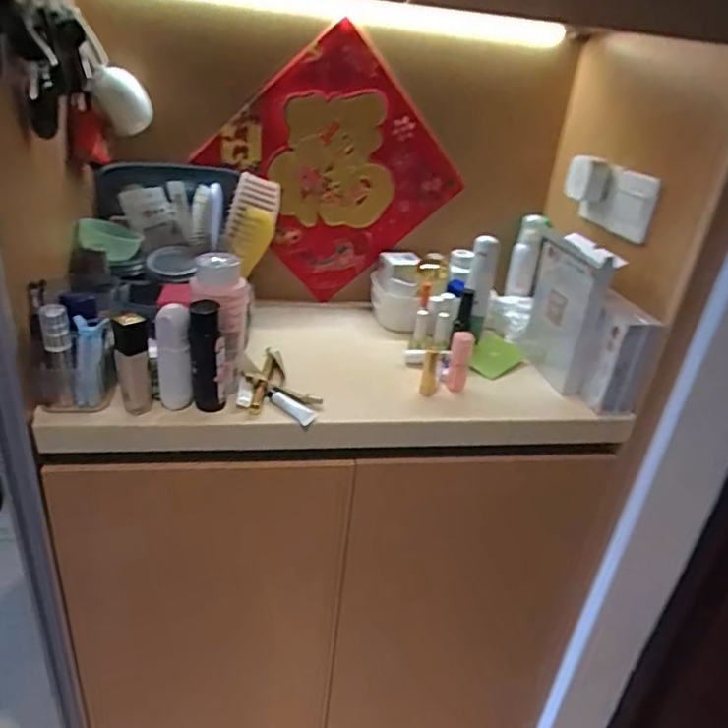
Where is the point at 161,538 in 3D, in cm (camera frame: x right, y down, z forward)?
(-33.7, 29.1, 96.5)

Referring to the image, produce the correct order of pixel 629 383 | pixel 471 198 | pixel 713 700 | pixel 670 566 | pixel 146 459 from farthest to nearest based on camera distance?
pixel 471 198 → pixel 713 700 → pixel 670 566 → pixel 629 383 → pixel 146 459

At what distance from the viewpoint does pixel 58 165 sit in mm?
795

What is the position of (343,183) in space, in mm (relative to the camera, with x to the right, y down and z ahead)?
(-33, -297, 952)

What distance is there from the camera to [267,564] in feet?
3.408

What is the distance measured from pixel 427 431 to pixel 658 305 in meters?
0.341

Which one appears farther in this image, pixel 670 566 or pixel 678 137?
pixel 670 566

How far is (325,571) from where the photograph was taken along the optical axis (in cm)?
105.1

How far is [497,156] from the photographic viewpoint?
49.20 inches

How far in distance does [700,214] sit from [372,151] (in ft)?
1.626

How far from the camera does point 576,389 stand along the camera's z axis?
0.828m

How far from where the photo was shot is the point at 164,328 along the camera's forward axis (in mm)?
663

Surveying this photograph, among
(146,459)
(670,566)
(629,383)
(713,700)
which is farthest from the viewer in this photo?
(713,700)

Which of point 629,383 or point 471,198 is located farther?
point 471,198

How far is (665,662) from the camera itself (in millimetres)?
1079

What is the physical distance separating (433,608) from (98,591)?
58.4 centimetres

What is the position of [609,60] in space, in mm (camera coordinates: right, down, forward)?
(359, -444, 847)

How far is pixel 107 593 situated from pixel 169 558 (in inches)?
4.73

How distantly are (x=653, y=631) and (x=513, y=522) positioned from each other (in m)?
0.352

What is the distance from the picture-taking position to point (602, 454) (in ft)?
2.702

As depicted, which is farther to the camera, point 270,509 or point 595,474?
point 270,509

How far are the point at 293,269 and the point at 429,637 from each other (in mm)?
726

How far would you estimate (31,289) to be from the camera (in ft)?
2.075
